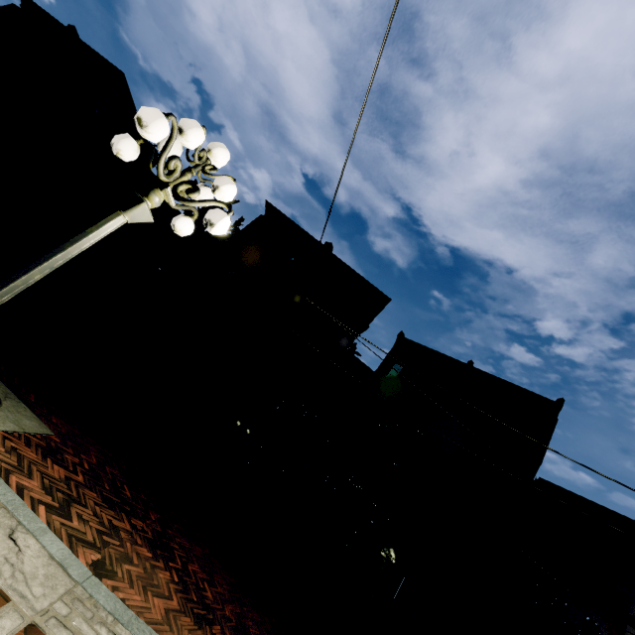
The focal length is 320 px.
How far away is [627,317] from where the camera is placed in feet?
246

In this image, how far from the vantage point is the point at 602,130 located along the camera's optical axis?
3145 inches

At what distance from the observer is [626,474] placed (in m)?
66.6

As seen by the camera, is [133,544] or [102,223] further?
[133,544]

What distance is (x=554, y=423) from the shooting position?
1788 cm

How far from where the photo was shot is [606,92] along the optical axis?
78.7 meters

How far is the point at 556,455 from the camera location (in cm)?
7262

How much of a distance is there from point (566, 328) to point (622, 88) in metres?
59.8

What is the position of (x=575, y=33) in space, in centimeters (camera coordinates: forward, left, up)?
(7944, -6467, 7112)

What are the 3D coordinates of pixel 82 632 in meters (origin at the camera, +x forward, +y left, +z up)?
(2.36, 1.74, -2.34)

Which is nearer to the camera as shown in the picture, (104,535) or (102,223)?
(102,223)

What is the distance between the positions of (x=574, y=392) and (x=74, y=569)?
322ft

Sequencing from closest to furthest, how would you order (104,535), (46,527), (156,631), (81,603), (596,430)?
(81,603), (46,527), (156,631), (104,535), (596,430)

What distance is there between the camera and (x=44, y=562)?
104 inches

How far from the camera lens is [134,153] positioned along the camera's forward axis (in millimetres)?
3182

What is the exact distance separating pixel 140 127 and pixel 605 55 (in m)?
122

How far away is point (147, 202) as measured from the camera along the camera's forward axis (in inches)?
117

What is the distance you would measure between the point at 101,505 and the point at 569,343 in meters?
99.2

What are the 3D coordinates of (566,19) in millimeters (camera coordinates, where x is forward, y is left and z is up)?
(79500, -62234, 74655)

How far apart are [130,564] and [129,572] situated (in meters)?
0.18

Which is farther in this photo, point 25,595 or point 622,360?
point 622,360

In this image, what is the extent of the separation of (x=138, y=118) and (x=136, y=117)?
0.08ft

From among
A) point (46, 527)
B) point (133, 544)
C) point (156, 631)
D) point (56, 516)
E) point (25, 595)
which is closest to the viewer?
point (25, 595)
